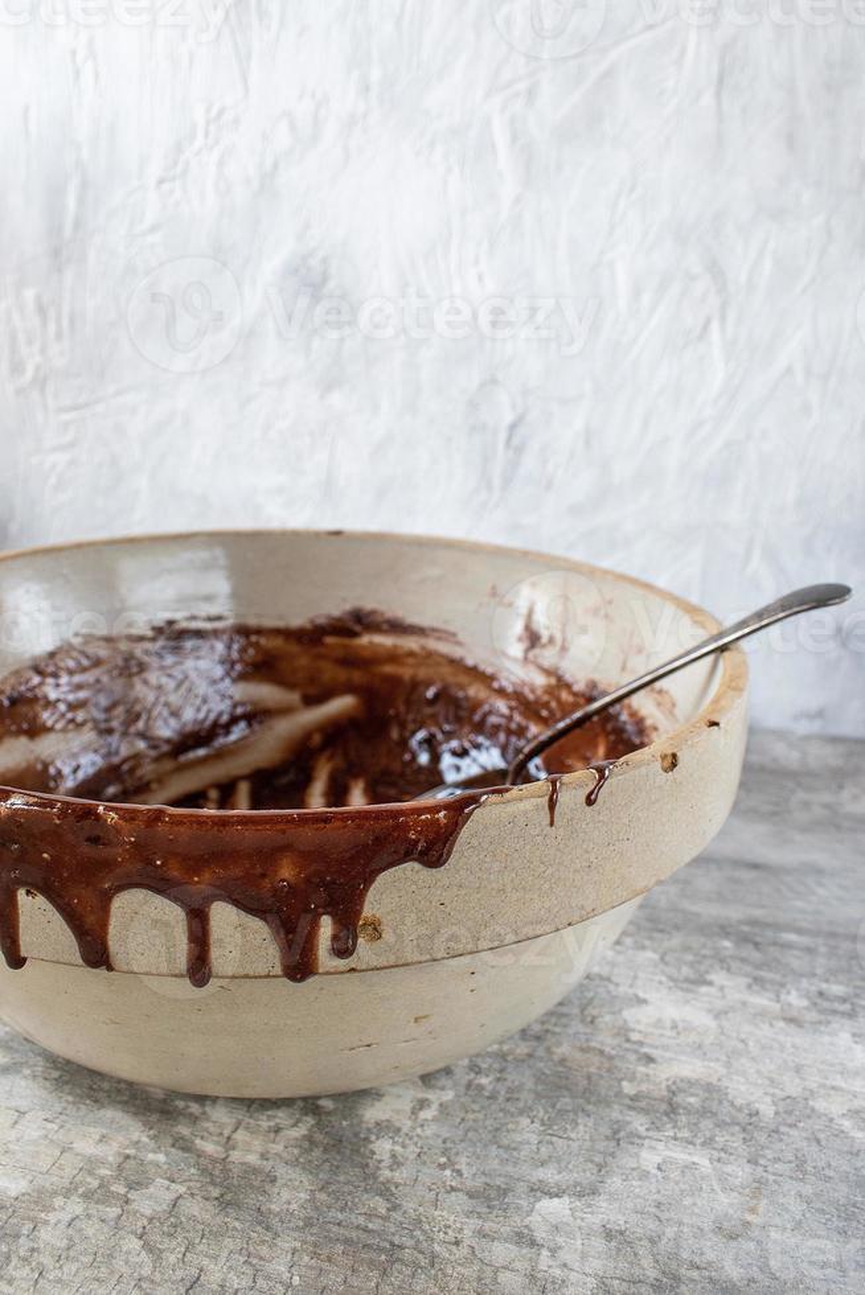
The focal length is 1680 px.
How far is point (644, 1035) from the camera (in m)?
0.581
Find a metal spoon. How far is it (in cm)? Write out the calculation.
Location: (644, 679)
Edge pixels: (418, 798), (843, 584)
Apparent size = √((843 - 418)² + (798 - 584)²) = 476 px
Actual size ≈ 16.5 cm
Depth = focal length · actual size / apparent size = 1680 · 16.5 / 476 = 58.2 cm
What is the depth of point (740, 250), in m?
0.795
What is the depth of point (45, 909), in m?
0.473
